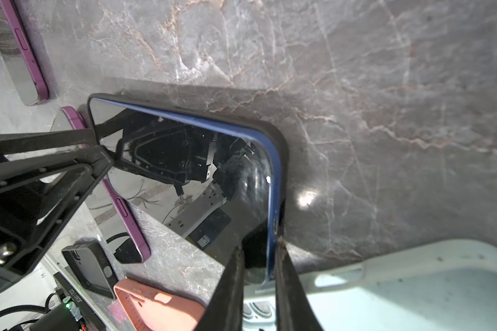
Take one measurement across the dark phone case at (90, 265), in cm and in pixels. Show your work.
Physical size ≈ 8.0 cm
Edge pixels: (78, 244), (109, 297)
Size in pixels = √((109 - 78)² + (297 - 244)²) = 61 px
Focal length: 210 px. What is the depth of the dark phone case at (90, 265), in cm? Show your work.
Depth = focal length × physical size / size in pixels = 210 × 8.0 / 61 = 27.5 cm
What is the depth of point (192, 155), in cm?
10.6
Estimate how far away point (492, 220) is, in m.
0.06
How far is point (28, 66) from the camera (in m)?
0.20
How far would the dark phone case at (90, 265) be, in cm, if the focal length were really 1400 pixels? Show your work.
Depth = focal length × physical size / size in pixels = 1400 × 8.0 / 61 = 183.6 cm
